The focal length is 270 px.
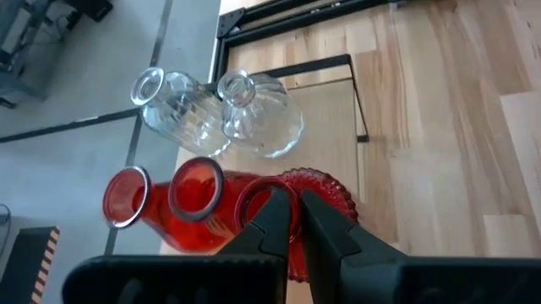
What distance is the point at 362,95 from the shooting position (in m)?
0.409

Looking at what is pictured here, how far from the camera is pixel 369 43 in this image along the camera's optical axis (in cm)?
43.4

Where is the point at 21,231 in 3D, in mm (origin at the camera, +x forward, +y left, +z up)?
(2116, 1958, -606)

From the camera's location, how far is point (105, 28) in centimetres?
280.6

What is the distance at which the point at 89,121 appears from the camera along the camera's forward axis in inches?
91.59

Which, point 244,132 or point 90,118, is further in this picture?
point 90,118

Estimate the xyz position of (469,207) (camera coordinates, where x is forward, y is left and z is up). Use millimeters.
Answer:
(308, -224, -60)

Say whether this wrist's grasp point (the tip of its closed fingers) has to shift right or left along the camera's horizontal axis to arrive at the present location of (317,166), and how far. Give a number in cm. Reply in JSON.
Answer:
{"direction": "right", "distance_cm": 3.0}

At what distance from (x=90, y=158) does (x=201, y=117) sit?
2.333m

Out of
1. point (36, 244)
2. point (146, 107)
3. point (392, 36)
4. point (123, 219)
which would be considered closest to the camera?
point (123, 219)

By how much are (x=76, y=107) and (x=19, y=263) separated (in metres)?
1.327

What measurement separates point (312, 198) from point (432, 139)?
320mm

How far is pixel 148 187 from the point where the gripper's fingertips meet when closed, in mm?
116

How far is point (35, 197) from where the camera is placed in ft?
7.364

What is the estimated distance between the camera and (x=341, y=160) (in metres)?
0.235

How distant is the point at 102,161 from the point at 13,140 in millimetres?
1559

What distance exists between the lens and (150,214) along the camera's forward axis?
0.595ft

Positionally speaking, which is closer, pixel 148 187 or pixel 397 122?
pixel 148 187

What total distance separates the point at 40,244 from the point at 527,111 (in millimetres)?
2669

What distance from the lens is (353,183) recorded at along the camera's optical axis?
0.735ft

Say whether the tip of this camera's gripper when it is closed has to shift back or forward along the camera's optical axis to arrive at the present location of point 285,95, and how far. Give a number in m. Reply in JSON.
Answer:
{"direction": "forward", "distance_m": 0.125}

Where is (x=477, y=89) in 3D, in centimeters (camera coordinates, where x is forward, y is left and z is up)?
(34.8, -26.3, 8.4)

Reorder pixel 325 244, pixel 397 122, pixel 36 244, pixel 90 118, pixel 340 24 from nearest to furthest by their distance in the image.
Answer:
pixel 325 244, pixel 397 122, pixel 340 24, pixel 36 244, pixel 90 118

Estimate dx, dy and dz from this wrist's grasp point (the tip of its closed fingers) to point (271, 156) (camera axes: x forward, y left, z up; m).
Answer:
(0.150, 0.011, 0.017)

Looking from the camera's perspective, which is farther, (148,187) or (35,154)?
(35,154)

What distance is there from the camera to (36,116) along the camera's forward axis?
271.5 cm

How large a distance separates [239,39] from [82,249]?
1.939m
